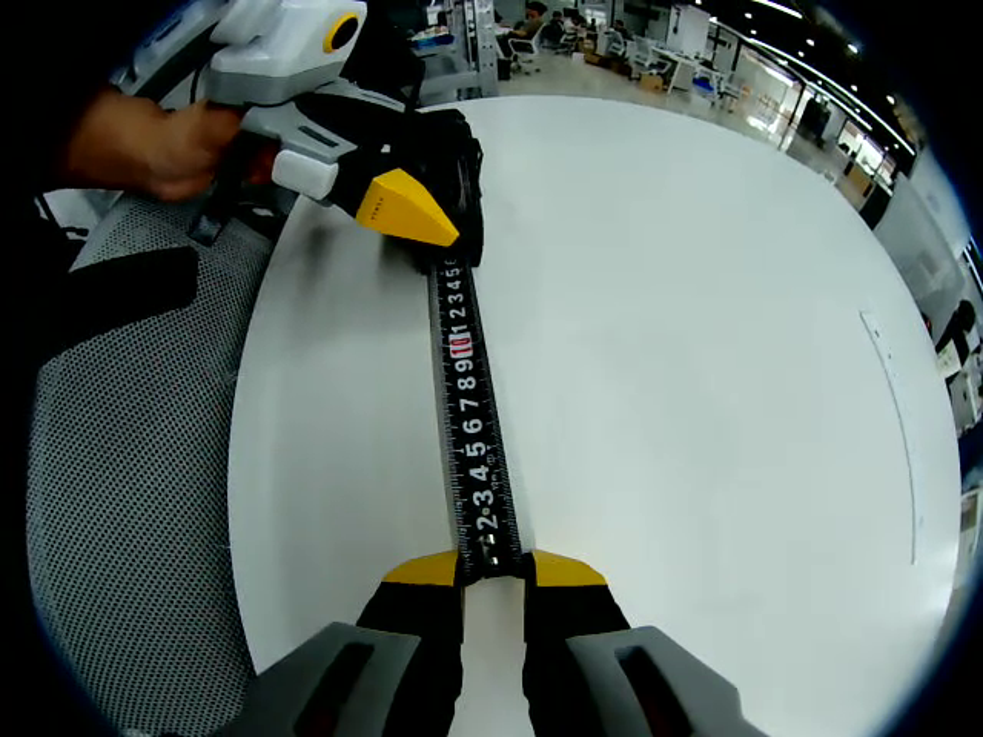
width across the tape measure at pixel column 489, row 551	2.2 cm.
